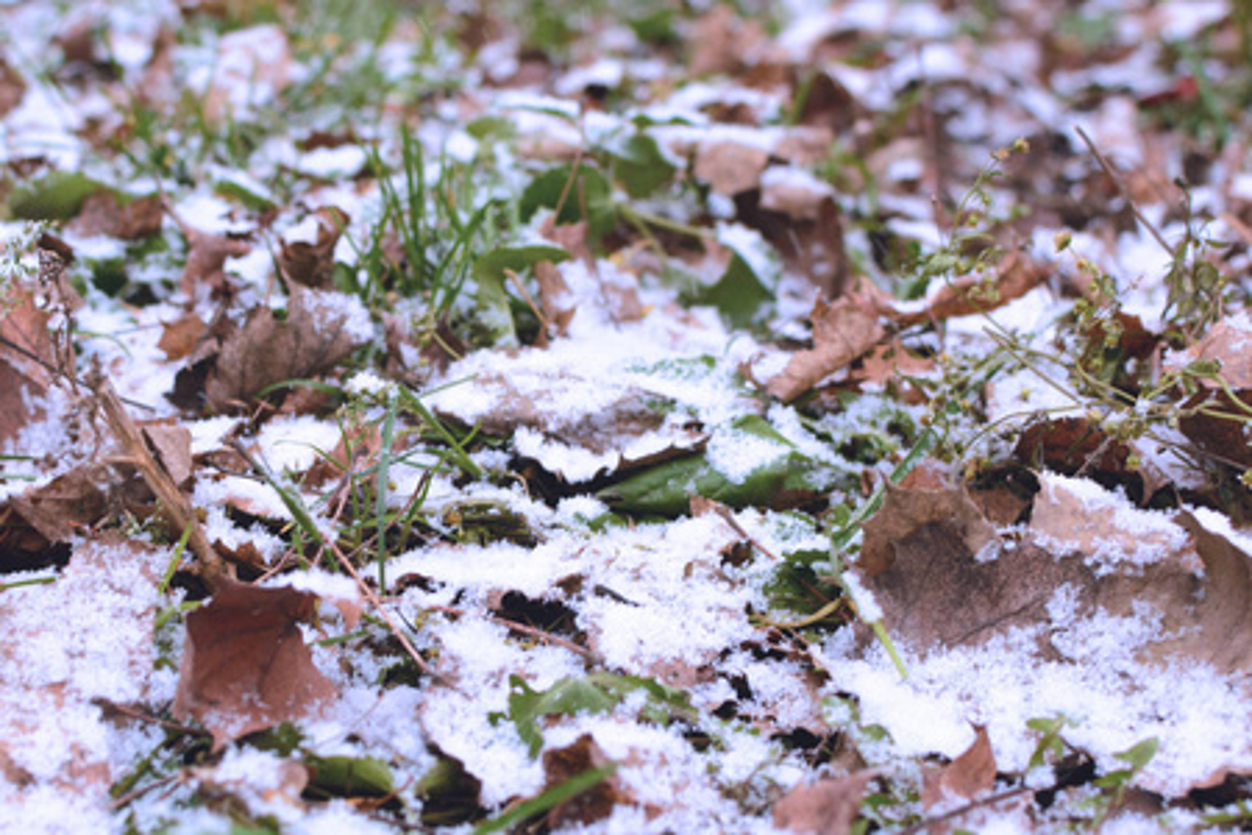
Input: Test: the small stick at x=157, y=477 width greater than 0.02 m?
Output: no
Input: Test: the dry brown leaf at x=249, y=661 width greater than 0.08 m?
Output: no
